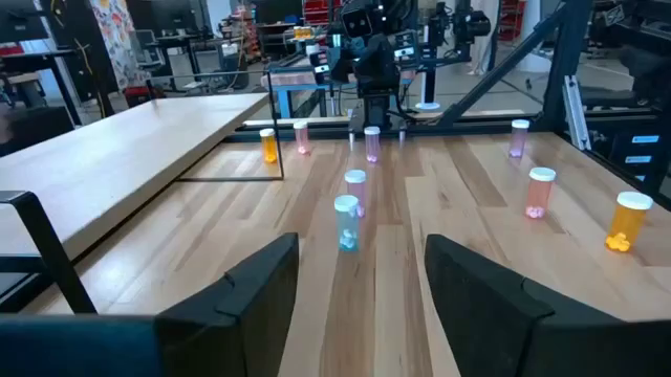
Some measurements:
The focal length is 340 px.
<question>Check: point (x=251, y=155) nearer than 100 cm to camera? (Y/N)</question>
<answer>Y</answer>
<question>Which one is farther, camera-wise: point (x=467, y=263) or point (x=346, y=308)?</question>
<answer>point (x=346, y=308)</answer>
<question>What's the camera depth reading for point (x=545, y=40) (centimeters)?</question>
<answer>around 70.1 cm</answer>
<question>How do point (x=195, y=245) and point (x=101, y=108) compare, which is closer to the camera?</question>
<answer>point (x=195, y=245)</answer>
<question>i need the depth for point (x=365, y=21)
Answer in centimeters.</question>
<answer>around 54.9 cm</answer>
